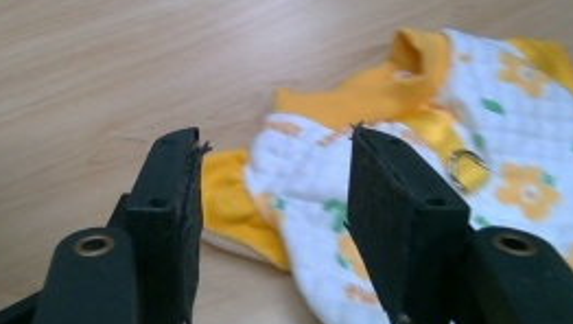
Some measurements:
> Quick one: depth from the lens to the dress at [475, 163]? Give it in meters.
0.244
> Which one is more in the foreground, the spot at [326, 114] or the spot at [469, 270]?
spot at [469, 270]
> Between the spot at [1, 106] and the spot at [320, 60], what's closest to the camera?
spot at [1, 106]
